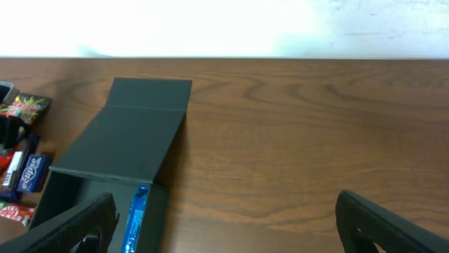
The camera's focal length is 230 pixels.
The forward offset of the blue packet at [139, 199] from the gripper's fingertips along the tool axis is 23.8 cm.
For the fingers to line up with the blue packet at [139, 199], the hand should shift 14.9 cm left.
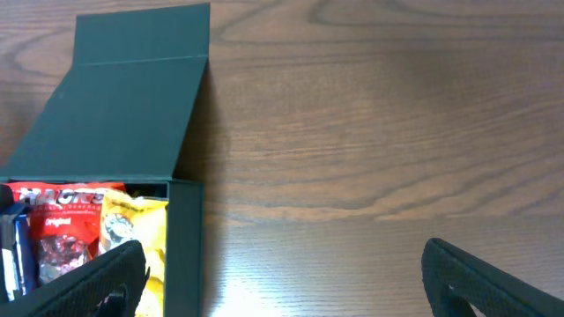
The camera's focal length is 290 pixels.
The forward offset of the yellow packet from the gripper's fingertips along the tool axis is 15.5 cm.
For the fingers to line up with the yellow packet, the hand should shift 14.2 cm left.
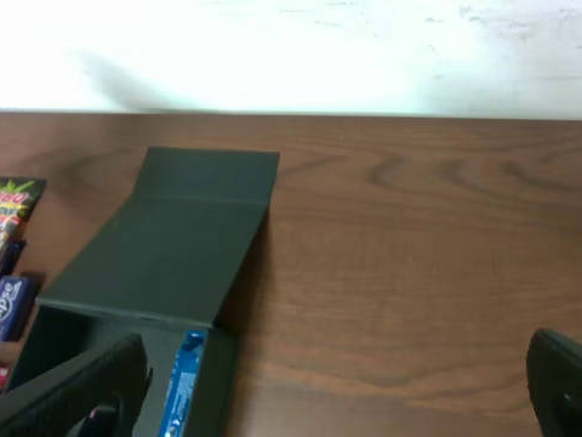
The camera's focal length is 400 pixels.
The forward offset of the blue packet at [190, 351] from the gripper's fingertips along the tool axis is 24.1 cm.
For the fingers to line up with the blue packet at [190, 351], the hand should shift 14.8 cm left.
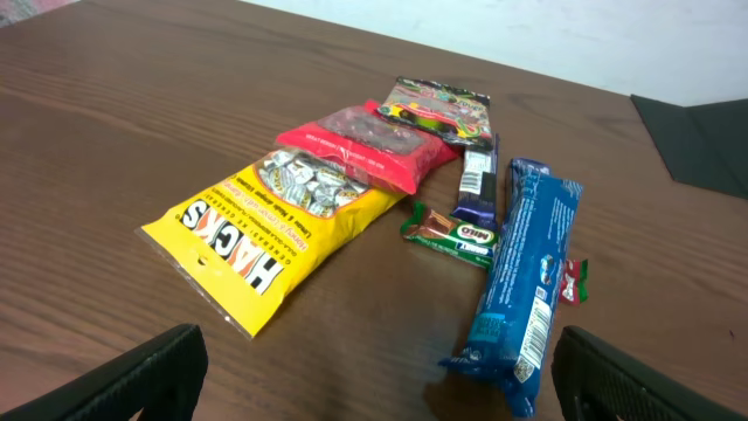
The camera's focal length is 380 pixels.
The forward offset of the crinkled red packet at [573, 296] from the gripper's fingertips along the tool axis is 14.6 cm.
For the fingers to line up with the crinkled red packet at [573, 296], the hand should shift 14.1 cm right.
